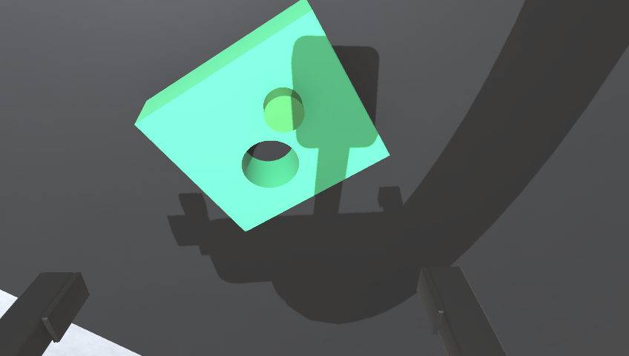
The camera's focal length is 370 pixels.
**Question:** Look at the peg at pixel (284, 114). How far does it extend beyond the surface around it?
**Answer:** Roughly 0.01 metres

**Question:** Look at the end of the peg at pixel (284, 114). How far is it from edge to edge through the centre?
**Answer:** Roughly 0.02 metres

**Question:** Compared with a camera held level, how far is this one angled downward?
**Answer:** Roughly 53°

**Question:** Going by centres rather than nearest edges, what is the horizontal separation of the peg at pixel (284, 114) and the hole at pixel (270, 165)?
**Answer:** Roughly 0.03 metres

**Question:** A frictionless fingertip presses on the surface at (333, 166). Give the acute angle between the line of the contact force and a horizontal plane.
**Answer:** Roughly 90°

